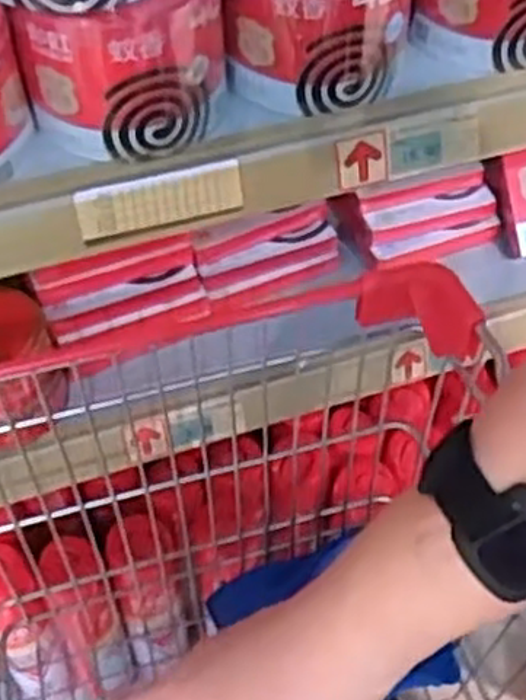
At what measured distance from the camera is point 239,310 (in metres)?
0.924

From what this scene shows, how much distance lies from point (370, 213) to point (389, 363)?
0.484 ft

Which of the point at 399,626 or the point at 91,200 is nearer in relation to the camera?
the point at 399,626

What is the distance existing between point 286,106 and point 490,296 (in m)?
0.352

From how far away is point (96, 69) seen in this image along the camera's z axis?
0.609 metres

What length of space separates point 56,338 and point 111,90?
11.10 inches

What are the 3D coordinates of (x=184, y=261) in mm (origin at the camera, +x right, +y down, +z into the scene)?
(-69, -79, 893)

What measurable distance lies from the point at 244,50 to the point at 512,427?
1.473 feet

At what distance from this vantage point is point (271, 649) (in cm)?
36.5

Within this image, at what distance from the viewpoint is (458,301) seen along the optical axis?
0.643 m

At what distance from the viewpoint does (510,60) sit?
0.715 m

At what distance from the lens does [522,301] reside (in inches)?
37.25

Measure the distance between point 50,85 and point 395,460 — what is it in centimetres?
51.4

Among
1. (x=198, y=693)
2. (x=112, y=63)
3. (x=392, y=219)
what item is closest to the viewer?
(x=198, y=693)

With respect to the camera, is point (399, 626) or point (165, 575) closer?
point (399, 626)

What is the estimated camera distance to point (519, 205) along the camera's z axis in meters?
0.978

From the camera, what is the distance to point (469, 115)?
70.8 cm

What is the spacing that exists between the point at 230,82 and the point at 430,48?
0.150 meters

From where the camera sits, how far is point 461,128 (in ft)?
2.330

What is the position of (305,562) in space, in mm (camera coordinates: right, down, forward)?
(38, 189, 873)

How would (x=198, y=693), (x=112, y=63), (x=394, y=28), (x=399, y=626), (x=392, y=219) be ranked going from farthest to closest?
1. (x=392, y=219)
2. (x=394, y=28)
3. (x=112, y=63)
4. (x=198, y=693)
5. (x=399, y=626)

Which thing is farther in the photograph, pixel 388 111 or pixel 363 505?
pixel 363 505

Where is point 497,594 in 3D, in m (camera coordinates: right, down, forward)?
(0.078, 0.081, 0.322)
